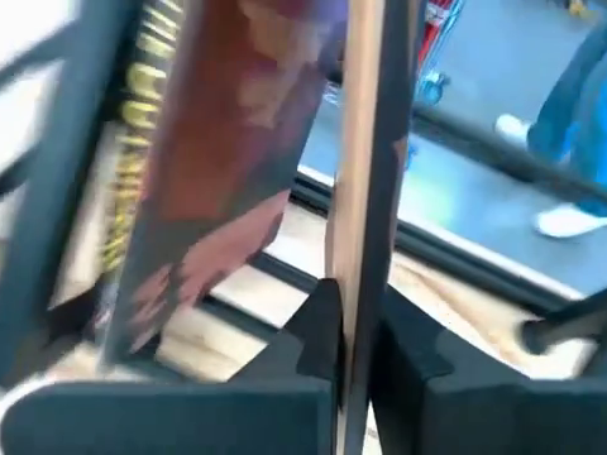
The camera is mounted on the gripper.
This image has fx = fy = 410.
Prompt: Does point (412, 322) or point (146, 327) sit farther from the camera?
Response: Point (146, 327)

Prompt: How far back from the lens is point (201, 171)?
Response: Approximately 6.3 inches

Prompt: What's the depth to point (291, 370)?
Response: Approximately 2.4 inches

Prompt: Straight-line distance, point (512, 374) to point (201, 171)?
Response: Approximately 5.1 inches

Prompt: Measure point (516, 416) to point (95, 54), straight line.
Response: Approximately 5.4 inches

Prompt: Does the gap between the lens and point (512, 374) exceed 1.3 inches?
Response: Yes

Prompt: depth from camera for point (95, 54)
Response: Approximately 4.9 inches

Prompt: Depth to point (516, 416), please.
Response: Approximately 1.5 inches

